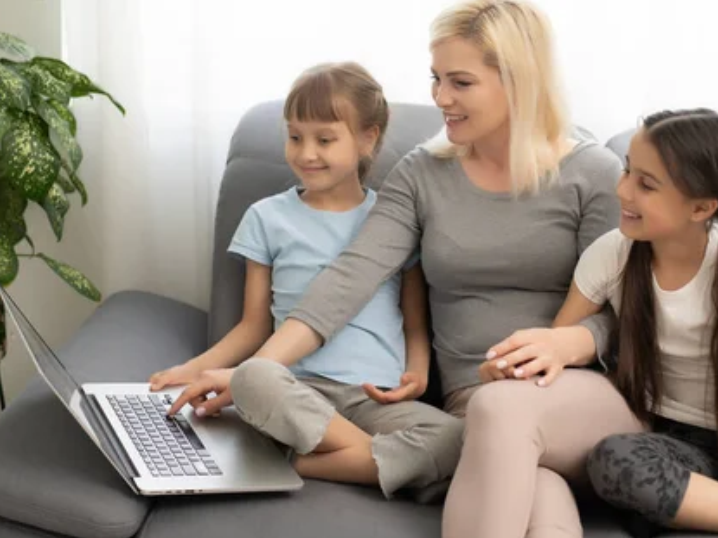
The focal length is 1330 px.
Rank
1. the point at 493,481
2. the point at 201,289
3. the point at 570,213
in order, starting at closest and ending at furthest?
the point at 493,481
the point at 570,213
the point at 201,289

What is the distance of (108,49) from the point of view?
8.23ft

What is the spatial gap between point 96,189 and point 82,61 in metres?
0.25

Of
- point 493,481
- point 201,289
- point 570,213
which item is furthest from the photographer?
point 201,289

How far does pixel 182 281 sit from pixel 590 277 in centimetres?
94

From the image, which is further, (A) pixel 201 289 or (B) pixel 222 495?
(A) pixel 201 289

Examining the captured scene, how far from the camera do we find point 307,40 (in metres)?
2.54

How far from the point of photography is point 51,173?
2188 millimetres

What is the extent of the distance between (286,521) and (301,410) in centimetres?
19

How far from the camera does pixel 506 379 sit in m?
1.89

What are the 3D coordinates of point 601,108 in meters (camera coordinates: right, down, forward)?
(0.46, -0.31, 2.53)

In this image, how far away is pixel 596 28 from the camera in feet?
8.16

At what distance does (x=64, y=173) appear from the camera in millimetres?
2665

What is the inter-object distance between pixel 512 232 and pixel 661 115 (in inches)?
12.4

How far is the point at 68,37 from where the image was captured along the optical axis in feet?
8.40

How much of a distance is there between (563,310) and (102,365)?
74 centimetres

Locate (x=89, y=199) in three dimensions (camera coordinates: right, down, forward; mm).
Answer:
(-538, -138, 2657)

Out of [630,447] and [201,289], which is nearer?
[630,447]

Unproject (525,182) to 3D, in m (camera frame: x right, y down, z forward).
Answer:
(0.26, -0.14, 2.11)

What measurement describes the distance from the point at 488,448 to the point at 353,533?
0.21 meters

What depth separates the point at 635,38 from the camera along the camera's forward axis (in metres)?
2.49

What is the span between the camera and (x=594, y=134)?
2.54 m
